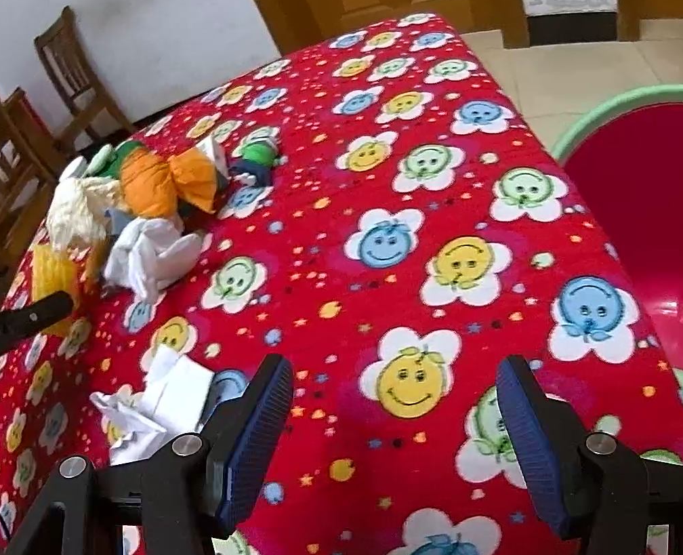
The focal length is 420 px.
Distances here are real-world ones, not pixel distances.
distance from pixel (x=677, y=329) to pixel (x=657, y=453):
13.3 inches
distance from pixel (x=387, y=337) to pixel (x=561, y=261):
3.1 inches
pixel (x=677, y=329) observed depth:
13.0 inches
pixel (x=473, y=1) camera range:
52.5 inches
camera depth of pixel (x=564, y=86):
42.1 inches
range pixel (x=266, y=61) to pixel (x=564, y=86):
47.1 inches
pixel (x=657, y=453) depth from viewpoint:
3.9 inches
